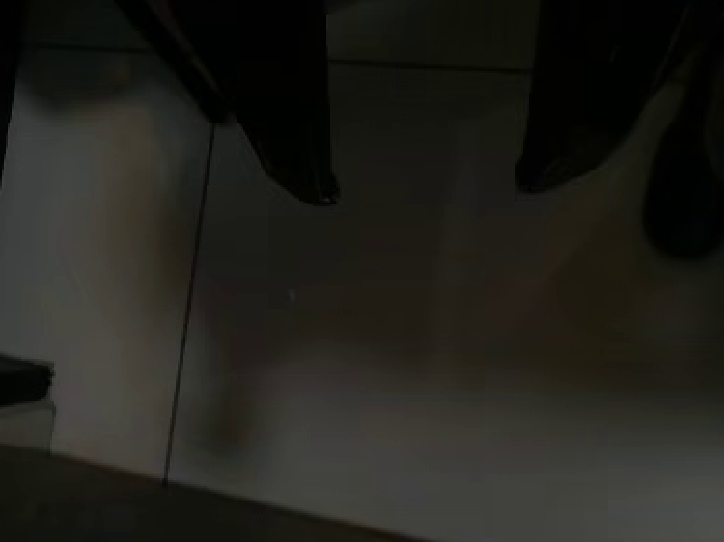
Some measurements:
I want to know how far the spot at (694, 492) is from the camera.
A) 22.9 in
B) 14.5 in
A) 22.9 in
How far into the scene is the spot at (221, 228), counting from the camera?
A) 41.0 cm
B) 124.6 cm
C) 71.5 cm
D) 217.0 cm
C) 71.5 cm
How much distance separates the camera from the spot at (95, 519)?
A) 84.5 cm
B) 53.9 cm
B) 53.9 cm
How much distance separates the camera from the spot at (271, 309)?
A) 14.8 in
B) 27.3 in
B) 27.3 in
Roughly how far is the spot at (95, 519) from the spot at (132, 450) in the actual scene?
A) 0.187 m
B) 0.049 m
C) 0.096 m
A) 0.187 m
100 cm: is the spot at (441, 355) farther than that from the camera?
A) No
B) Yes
A) No
